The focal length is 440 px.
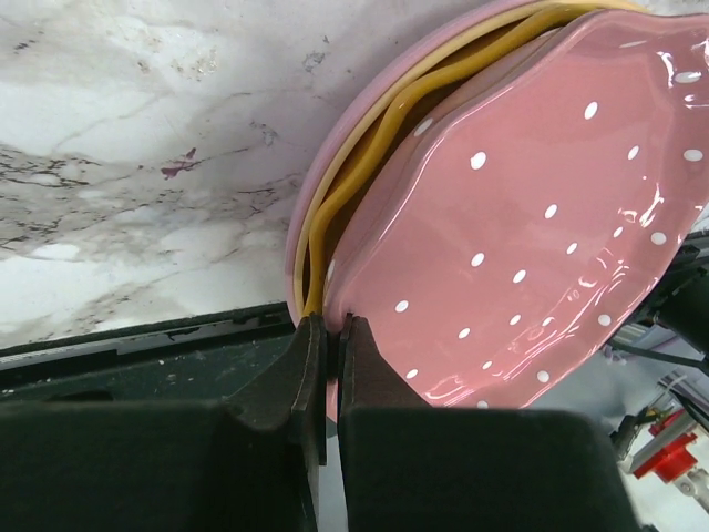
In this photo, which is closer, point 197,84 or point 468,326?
point 197,84

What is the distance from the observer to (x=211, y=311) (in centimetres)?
20.2

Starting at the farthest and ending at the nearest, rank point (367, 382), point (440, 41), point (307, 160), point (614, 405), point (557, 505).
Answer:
point (614, 405) > point (307, 160) > point (440, 41) > point (367, 382) > point (557, 505)

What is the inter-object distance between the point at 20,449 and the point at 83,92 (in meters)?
0.13

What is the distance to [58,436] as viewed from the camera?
1.25 inches

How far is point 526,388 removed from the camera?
0.767 ft

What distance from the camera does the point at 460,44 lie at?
13.2cm

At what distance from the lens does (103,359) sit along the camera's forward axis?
7.70 inches

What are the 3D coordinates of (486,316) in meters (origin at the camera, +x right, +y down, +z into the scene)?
(0.060, 0.021, 0.203)

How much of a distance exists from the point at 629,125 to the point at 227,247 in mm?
174

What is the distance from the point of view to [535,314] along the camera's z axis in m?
0.23

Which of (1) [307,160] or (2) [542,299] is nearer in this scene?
(1) [307,160]

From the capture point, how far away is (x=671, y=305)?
0.43 meters

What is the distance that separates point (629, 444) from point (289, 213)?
83.5 cm

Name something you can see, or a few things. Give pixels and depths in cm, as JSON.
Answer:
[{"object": "orange plate", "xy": [332, 211], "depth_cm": 14.5}]

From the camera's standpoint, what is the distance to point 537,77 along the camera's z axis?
135 mm

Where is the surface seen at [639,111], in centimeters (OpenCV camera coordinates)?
(11.3, -6.4, 17.2)

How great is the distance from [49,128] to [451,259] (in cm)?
13.8
